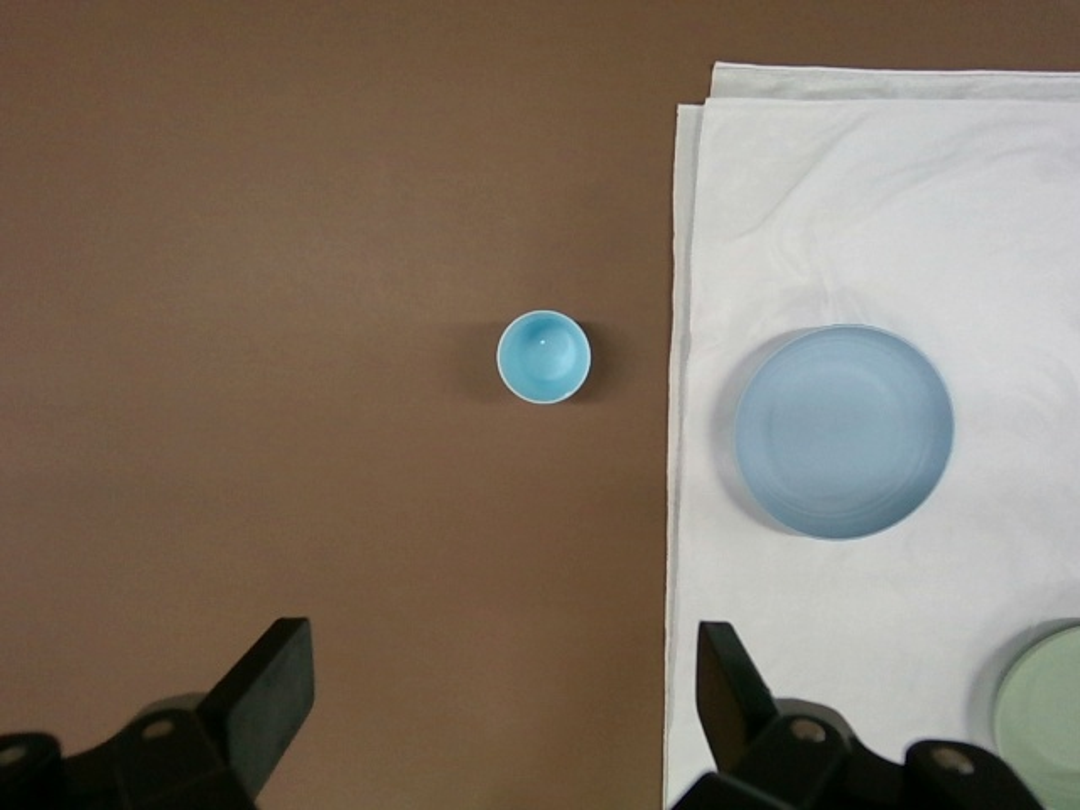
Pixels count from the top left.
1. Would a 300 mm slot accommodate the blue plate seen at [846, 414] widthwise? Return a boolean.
true
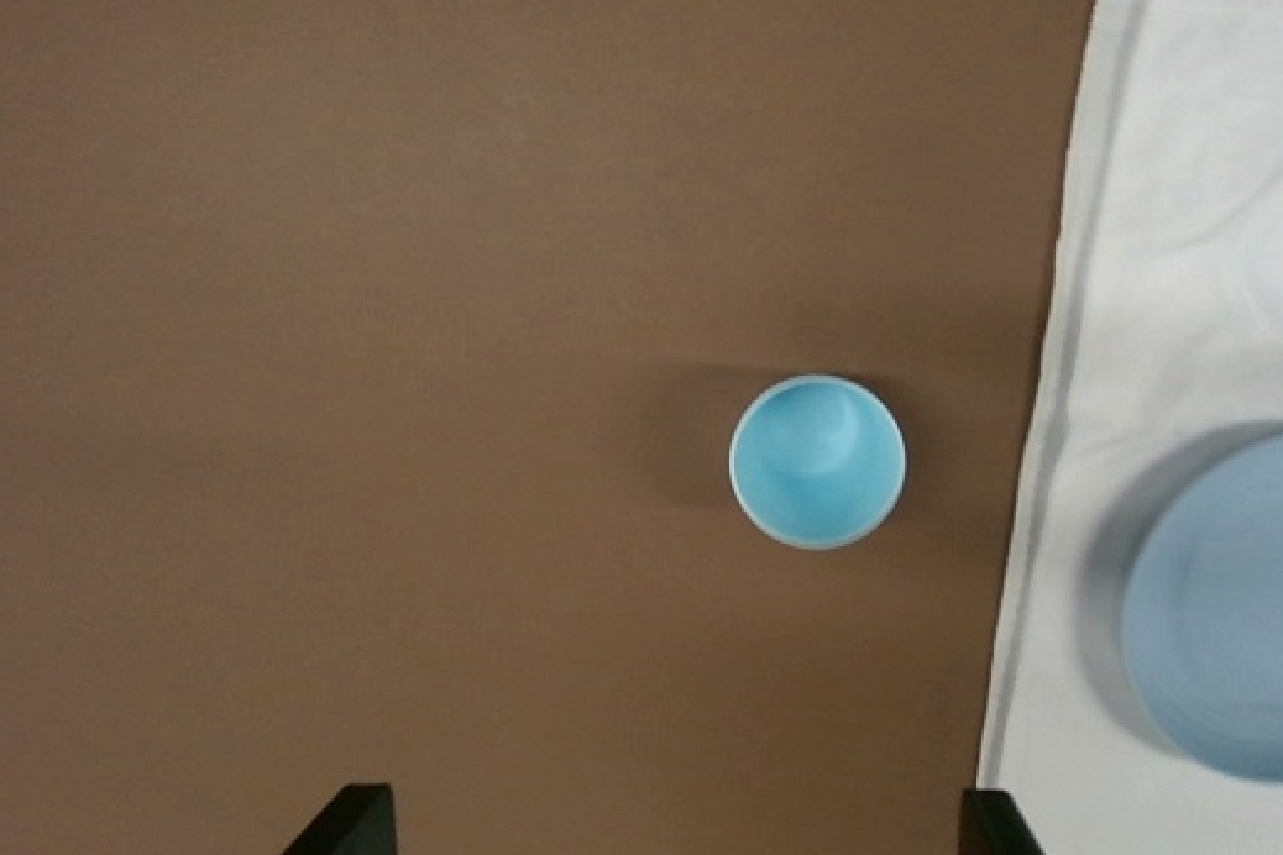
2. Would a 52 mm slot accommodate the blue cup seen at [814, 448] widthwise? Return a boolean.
false
